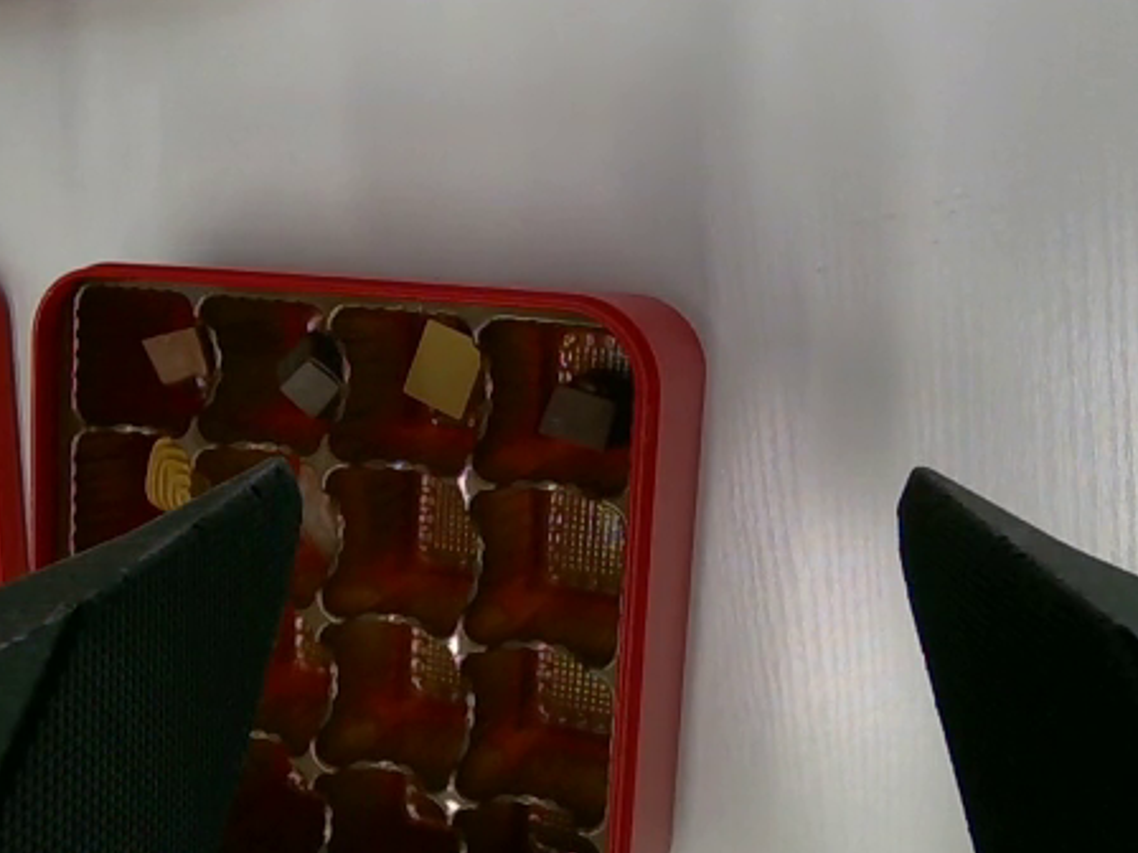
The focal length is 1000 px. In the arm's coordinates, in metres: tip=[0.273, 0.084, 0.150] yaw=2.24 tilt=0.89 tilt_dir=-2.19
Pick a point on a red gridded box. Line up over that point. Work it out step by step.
Red gridded box: at (661, 521)
Spot straight below the gripper: (760, 416)
Offset right in the picture ≈ -0.017 m
Offset up in the picture ≈ -0.023 m
Picture right, in the arm's axes = (cos(yaw), sin(yaw)) = (cos(2.24), sin(2.24)) = (-0.620, 0.784)
Picture up, in the arm's axes = (-sin(yaw), cos(yaw)) = (-0.784, -0.620)
Move = offset right × picture right + offset up × picture up = -0.017 × (-0.620, 0.784) + (-0.023) × (-0.784, -0.620) = (0.029, 0.001) m
Goal = tip + move = (0.273, 0.084) + (0.029, 0.001) = (0.302, 0.085) m
Length of the move = √(0.029² + 0.001²) = 0.029 m
Lined up before moving (within 0.02 m)? 0.029 ≥ 0.02, so no
